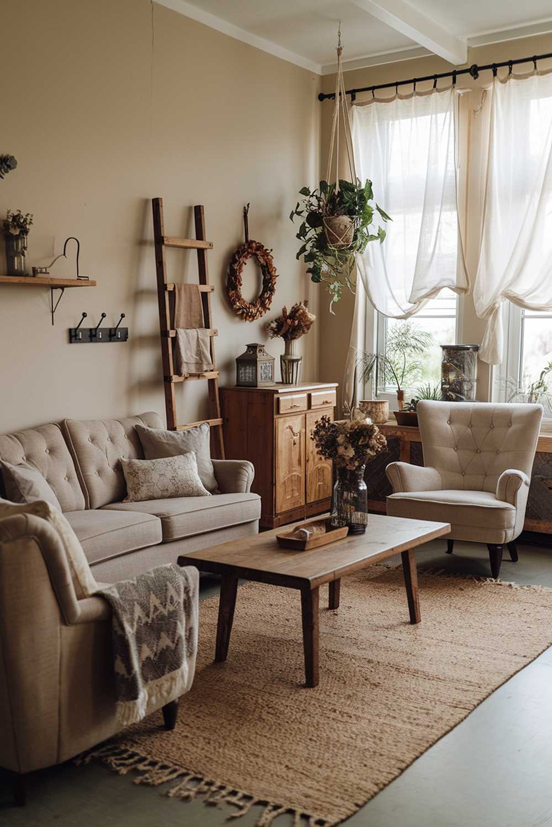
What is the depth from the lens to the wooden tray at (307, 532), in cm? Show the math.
Edges: (279, 547), (344, 525)
Physical size parallel to the image plane ~ 28.4 cm
Size in pixels = sqrt((344 - 279)**2 + (547 - 525)**2) = 69 px
Focal length ~ 830 px
Depth = focal length * physical size / size in pixels = 830 * 28.4 / 69 = 341.6 cm
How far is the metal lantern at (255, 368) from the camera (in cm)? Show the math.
Edges: (255, 343), (255, 387)
Physical size parallel to the image plane ~ 28.9 cm
Size in pixels = 387 - 343 = 44 px
Depth = focal length * physical size / size in pixels = 830 * 28.9 / 44 = 545.2 cm
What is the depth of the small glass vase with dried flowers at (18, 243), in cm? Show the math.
Edges: (18, 210), (12, 275)
Physical size parallel to the image plane ~ 32.3 cm
Size in pixels = sqrt((18 - 12)**2 + (275 - 210)**2) = 65 px
Depth = focal length * physical size / size in pixels = 830 * 32.3 / 65 = 412.4 cm
